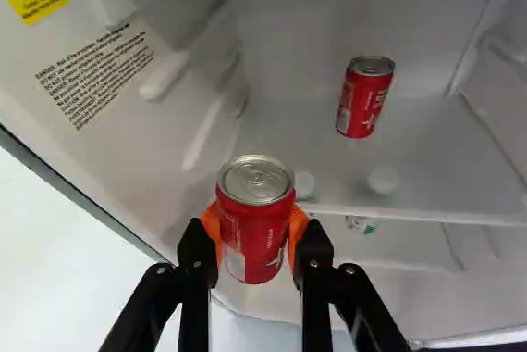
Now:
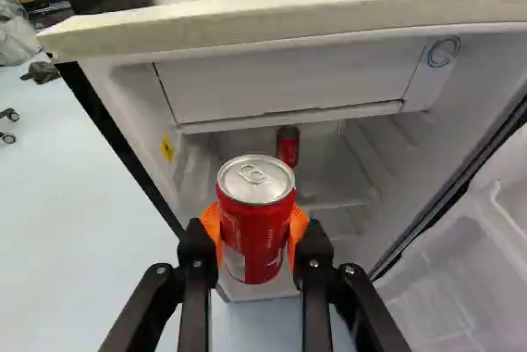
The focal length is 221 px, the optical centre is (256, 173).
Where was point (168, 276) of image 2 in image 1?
on the gripper
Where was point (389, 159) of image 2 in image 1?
out of view
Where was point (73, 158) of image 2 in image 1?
hidden
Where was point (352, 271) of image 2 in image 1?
on the gripper
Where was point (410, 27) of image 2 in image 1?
out of view
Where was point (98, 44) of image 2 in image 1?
out of view
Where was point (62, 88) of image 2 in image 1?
hidden
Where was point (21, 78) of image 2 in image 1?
hidden
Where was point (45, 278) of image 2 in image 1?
[43, 234]
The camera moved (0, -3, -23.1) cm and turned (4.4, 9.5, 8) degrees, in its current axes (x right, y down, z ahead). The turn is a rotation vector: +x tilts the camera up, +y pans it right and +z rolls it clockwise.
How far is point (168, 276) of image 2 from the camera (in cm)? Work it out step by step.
In image 1: it moves with the camera, so can't triangulate
Depth by eye ≈ 11.9 cm
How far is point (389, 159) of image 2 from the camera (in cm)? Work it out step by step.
In image 1: out of view, so can't triangulate
Depth by eye ≈ 45.2 cm
